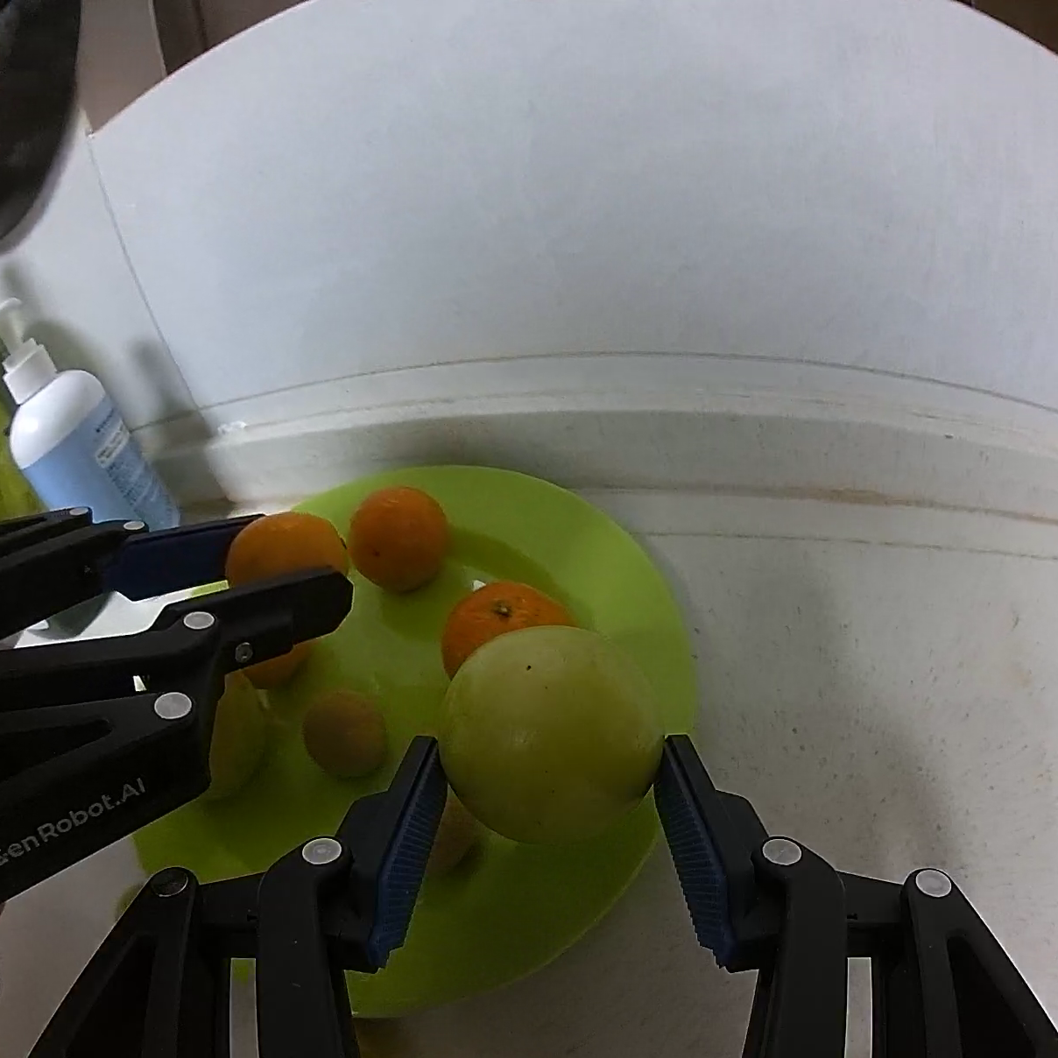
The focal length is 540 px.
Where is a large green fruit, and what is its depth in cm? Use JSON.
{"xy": [549, 725], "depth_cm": 10.0}
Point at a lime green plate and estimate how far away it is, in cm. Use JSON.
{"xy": [486, 922], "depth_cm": 12.5}
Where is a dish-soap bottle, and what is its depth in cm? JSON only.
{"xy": [92, 472], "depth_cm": 18.0}
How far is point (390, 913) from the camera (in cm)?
7.2
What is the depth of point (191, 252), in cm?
17.2
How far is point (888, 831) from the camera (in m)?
0.137
